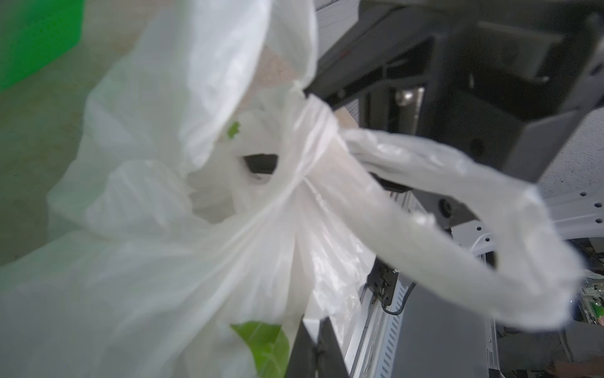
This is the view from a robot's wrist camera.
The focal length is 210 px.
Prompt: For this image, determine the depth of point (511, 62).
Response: Depth: 0.059 m.

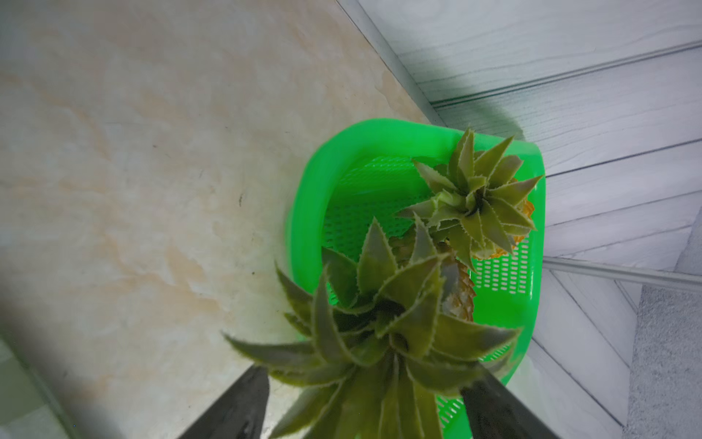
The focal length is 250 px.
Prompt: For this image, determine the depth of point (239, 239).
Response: Depth: 0.178 m.

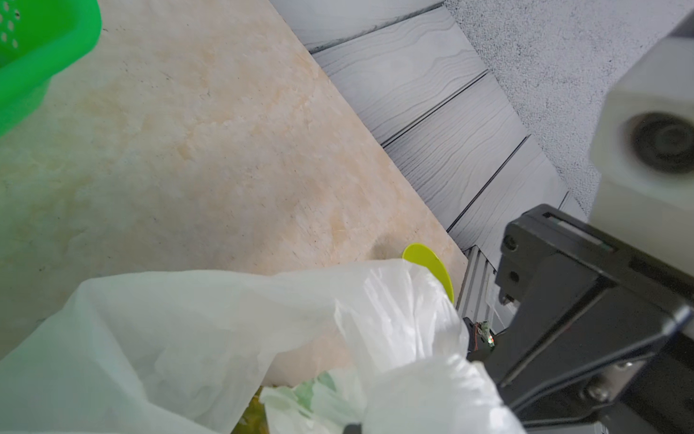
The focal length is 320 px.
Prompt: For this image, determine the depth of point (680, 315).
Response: Depth: 0.097 m.

